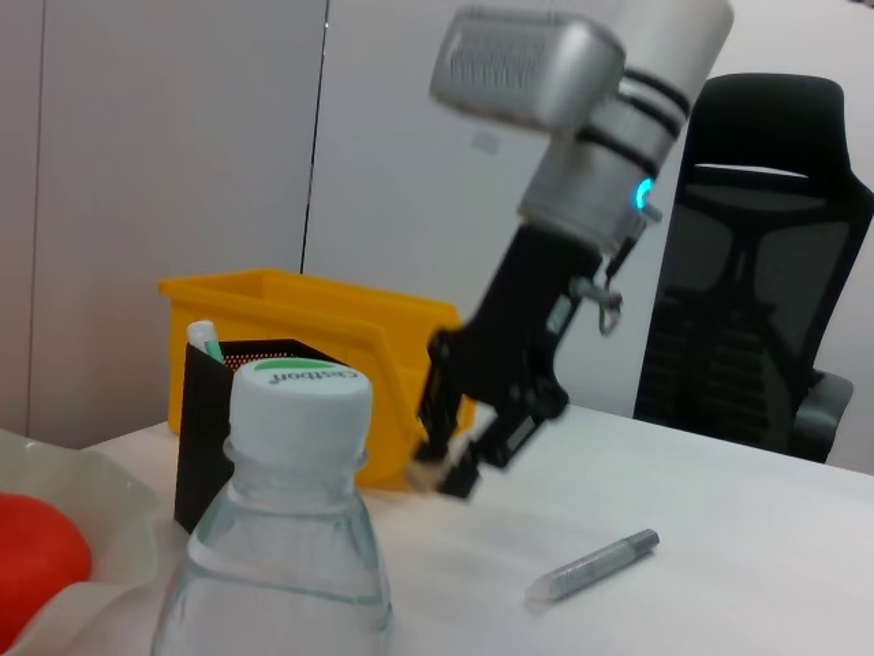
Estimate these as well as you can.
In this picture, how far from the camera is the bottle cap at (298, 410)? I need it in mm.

Close to 176 mm.

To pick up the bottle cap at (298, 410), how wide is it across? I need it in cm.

Looks like 3.0 cm.

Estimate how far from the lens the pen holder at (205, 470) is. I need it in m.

Roughly 0.465 m from the viewpoint.

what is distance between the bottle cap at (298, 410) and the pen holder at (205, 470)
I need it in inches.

Approximately 12.2 in.

